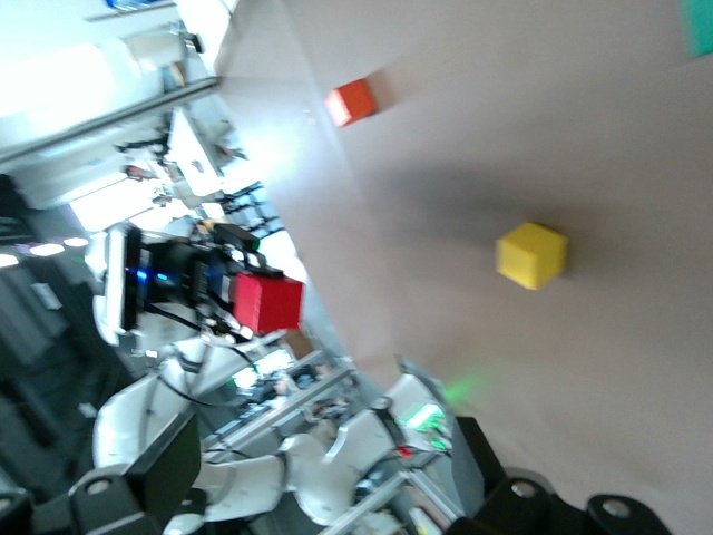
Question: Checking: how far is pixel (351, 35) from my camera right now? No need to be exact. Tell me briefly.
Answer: That's 620 millimeters.

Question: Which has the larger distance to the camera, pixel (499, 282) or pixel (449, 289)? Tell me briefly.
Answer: It's pixel (449, 289).

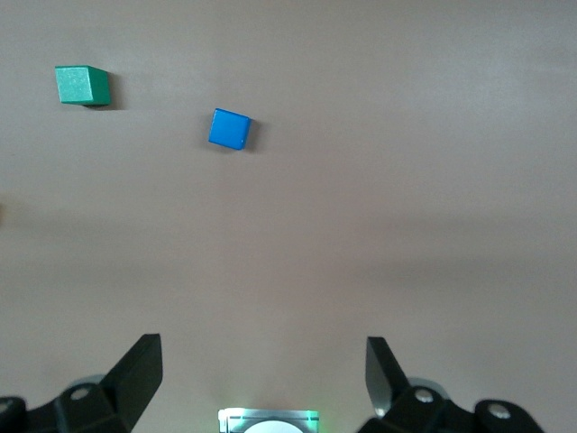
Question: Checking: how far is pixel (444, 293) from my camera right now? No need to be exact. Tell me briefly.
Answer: That's 618 millimeters.

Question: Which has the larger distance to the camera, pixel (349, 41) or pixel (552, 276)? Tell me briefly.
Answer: It's pixel (552, 276).

